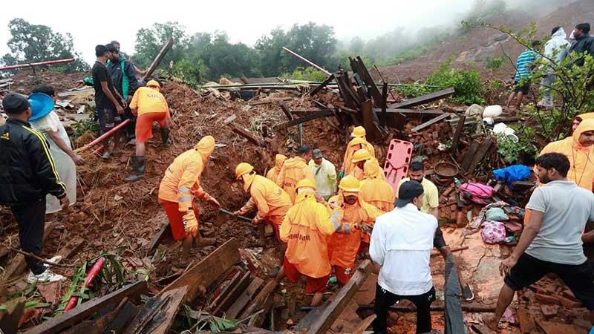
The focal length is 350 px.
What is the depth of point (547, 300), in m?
4.094
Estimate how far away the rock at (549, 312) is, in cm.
396.7
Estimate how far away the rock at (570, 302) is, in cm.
400.4
